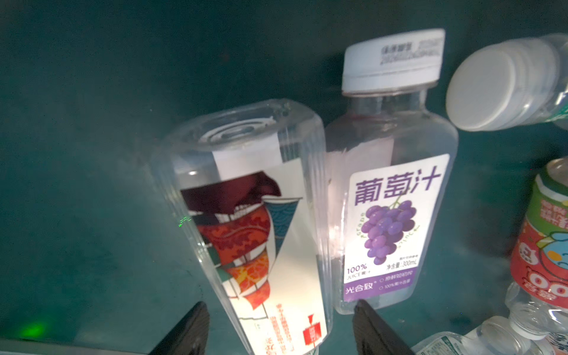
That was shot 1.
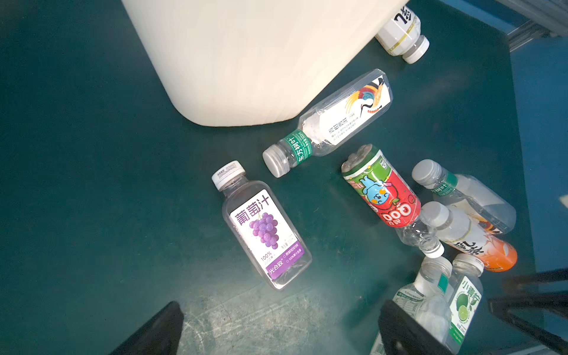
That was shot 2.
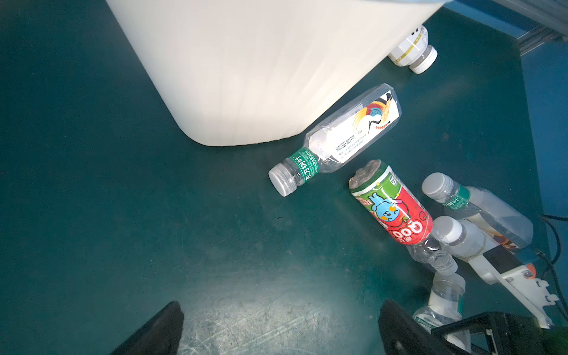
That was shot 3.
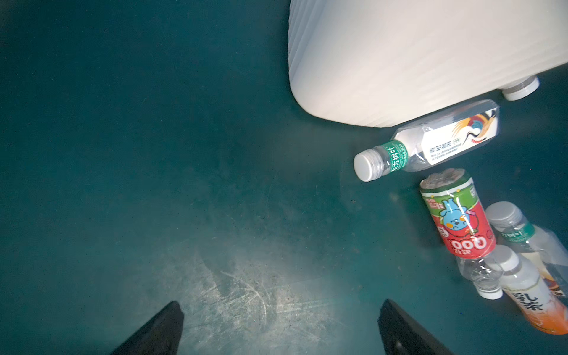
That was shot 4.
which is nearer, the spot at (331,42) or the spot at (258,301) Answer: the spot at (331,42)
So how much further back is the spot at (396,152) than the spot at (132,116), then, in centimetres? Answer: 3.8 cm
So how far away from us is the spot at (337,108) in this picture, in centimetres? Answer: 23.2 cm
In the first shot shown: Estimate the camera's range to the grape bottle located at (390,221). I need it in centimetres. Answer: 11.2 cm
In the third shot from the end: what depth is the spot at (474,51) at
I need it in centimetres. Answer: 47.0 cm
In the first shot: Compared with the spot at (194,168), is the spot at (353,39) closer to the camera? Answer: no
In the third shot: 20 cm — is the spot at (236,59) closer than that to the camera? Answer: yes
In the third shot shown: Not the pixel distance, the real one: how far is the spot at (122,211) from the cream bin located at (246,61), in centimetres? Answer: 21.9 cm
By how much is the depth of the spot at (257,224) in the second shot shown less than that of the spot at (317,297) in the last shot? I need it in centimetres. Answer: 3.9 cm
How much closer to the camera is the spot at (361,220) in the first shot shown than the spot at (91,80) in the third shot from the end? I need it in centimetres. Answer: 12.5 cm
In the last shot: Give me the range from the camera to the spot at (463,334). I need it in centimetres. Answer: 34.7 cm
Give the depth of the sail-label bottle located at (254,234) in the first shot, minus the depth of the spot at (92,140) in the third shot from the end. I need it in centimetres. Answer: -15.5 cm
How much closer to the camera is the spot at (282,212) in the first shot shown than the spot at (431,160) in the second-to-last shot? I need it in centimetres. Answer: 30.5 cm
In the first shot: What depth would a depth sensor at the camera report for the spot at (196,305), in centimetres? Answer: 8.7 cm
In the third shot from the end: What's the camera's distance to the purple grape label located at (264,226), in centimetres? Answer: 24.1 cm
